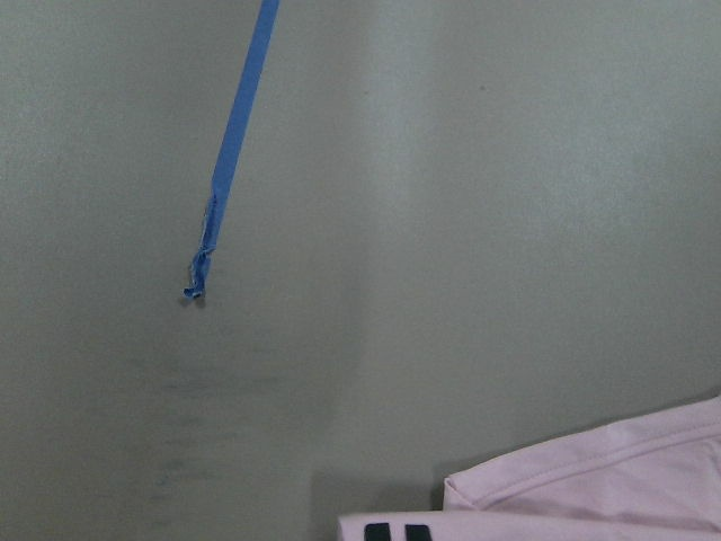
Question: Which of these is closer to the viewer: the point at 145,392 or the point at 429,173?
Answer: The point at 145,392.

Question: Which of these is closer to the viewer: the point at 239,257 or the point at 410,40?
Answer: The point at 239,257.

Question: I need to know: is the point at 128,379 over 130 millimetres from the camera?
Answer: Yes.

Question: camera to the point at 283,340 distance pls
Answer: Approximately 234 millimetres.

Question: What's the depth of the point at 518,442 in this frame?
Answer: Approximately 226 millimetres.

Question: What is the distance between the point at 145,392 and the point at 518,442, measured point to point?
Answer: Approximately 162 millimetres.

